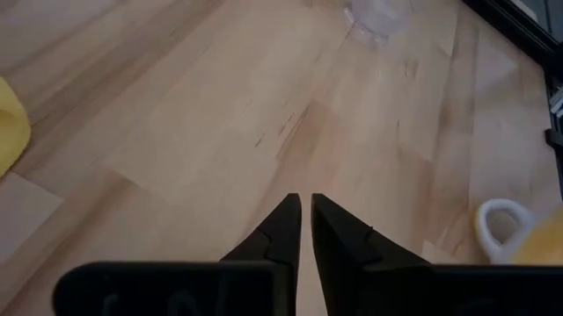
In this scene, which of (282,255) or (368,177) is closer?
(282,255)

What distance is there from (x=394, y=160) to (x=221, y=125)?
6.21 inches

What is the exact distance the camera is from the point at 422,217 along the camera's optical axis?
24.6 cm

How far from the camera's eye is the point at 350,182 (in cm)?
22.9

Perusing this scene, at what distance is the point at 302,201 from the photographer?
204 mm

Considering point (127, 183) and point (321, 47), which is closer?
point (127, 183)

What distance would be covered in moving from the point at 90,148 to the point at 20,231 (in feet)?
0.17

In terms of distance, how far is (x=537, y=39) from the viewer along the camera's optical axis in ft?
1.59

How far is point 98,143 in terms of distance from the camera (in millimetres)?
163

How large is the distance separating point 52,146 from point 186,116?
7.5 centimetres

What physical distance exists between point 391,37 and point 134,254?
1.119 feet

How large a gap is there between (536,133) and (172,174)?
0.47 m

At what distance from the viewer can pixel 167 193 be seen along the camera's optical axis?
6.64 inches

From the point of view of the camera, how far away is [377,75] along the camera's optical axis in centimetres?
29.7

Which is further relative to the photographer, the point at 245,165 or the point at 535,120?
the point at 535,120

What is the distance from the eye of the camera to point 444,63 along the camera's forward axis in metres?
0.36

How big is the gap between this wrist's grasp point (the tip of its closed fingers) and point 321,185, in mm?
108

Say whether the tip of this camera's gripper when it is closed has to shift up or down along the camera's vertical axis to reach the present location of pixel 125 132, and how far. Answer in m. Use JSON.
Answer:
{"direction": "up", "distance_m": 0.037}

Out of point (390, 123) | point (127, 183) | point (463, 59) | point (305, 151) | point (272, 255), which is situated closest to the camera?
point (272, 255)

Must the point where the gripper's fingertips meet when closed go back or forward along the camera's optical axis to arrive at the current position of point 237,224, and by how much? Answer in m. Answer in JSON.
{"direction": "forward", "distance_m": 0.069}

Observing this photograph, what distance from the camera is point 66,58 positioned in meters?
0.17

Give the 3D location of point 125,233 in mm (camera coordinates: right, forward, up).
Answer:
(-85, 152, -39)

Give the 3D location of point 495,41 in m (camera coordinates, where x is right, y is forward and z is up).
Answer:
(0.342, 0.454, 0.193)

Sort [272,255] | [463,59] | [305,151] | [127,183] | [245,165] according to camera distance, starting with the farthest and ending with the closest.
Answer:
[463,59]
[305,151]
[245,165]
[127,183]
[272,255]

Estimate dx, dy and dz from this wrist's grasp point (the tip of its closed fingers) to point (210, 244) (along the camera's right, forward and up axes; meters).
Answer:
(-0.053, 0.058, -0.030)

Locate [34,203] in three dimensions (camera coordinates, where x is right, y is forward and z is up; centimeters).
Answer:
(-12.4, 14.1, -2.1)

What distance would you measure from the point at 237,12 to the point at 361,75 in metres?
0.13
